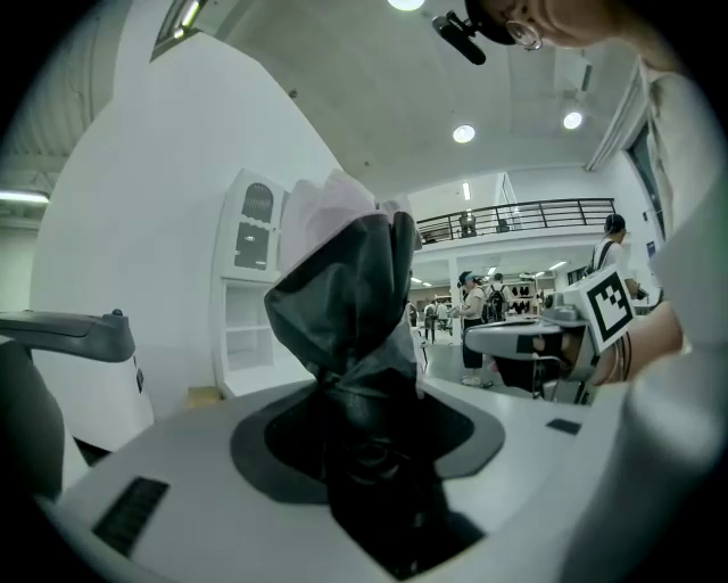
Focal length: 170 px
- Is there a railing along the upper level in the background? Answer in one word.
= Yes
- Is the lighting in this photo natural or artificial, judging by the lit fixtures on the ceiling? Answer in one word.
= Artificial
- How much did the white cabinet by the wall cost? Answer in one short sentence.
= The photo doesn't show the cabinet's price, so I can't tell.
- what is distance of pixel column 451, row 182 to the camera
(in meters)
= 4.7
